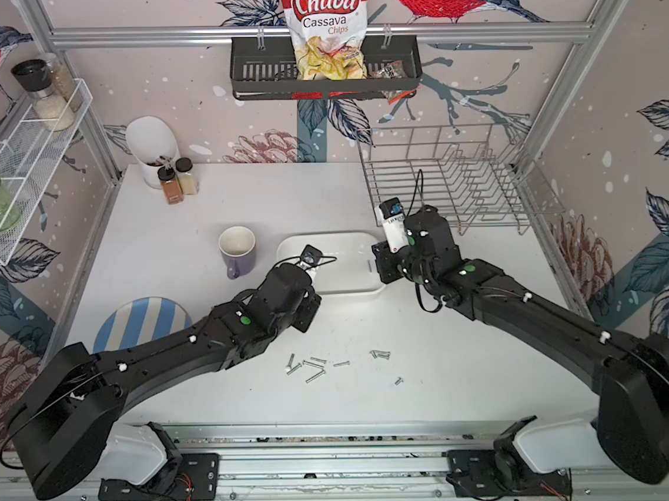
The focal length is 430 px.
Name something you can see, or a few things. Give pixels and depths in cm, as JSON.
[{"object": "black lid spice jar", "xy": [35, 76], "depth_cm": 79.9}, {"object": "white utensil holder", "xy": [154, 143], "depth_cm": 112.9}, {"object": "yellow spice bottle", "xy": [190, 184], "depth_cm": 114.7}, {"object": "black wire basket", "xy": [260, 70], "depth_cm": 95.3}, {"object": "orange spice bottle", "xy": [174, 192], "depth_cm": 113.0}]
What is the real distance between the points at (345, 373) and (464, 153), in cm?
68.7
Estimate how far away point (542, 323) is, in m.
0.516
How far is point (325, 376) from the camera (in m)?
0.865
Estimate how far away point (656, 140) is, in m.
0.803
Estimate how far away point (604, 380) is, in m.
0.432
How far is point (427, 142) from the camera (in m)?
1.227
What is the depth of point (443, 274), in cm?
66.1
